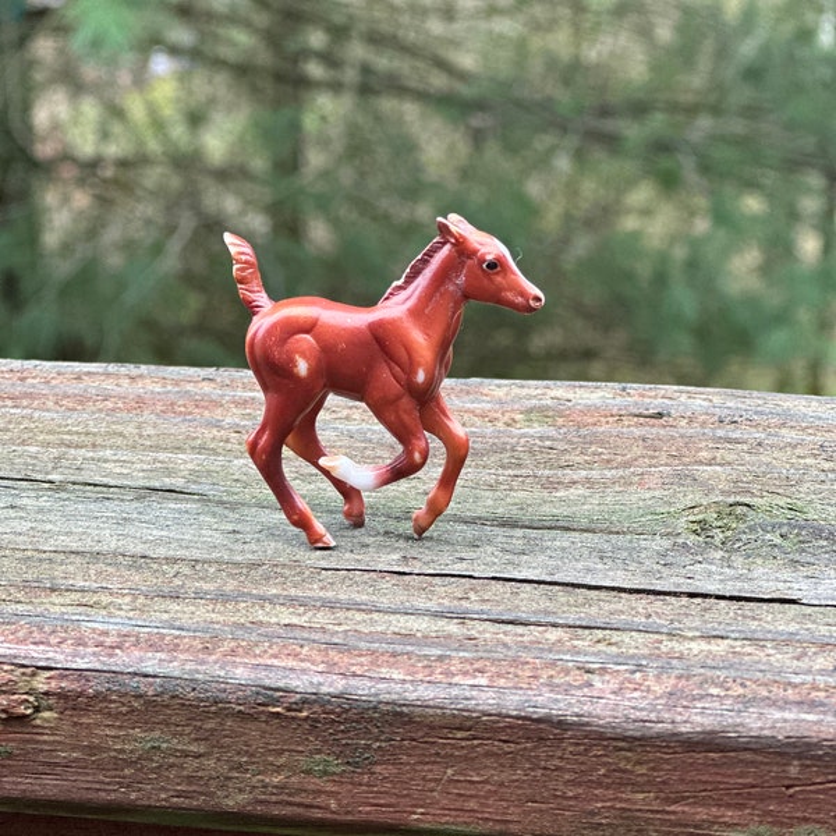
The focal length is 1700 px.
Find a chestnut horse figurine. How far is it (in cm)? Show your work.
Position in the image: (372, 368)
Edges: (266, 480), (492, 237)
Apparent span = sqrt((492 - 266)^2 + (480 - 237)^2) = 332 px
True span: about 6.1 cm
Depth = focal length * true span / apparent span = 1700 * 6.1 / 332 = 31.2 cm
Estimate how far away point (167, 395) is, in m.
0.38
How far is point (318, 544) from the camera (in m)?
0.31
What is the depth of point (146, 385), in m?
0.39
